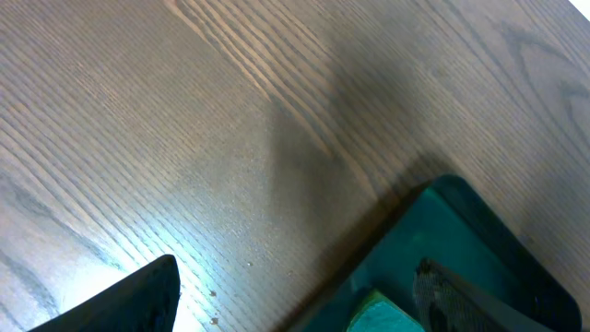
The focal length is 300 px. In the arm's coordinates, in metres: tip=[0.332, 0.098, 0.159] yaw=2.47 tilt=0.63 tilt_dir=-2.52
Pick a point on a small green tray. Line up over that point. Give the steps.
Small green tray: at (449, 230)
Spot straight below the gripper: (257, 233)
Error right in the image ≈ 0.182 m
Error up in the image ≈ 0.003 m
Image right, in the arm's axes = (cos(yaw), sin(yaw)) = (cos(2.47), sin(2.47)) = (-0.783, 0.622)
Image up, in the arm's axes = (-sin(yaw), cos(yaw)) = (-0.622, -0.783)
Move = error right × image right + error up × image up = 0.182 × (-0.783, 0.622) + 0.003 × (-0.622, -0.783) = (-0.144, 0.111) m
Target = tip + move = (0.332, 0.098) + (-0.144, 0.111) = (0.188, 0.209) m
Distance to move = √((-0.144)² + 0.111²) = 0.182 m
Lined up before moving (within 0.02 m)? 0.182 ≥ 0.02, so no
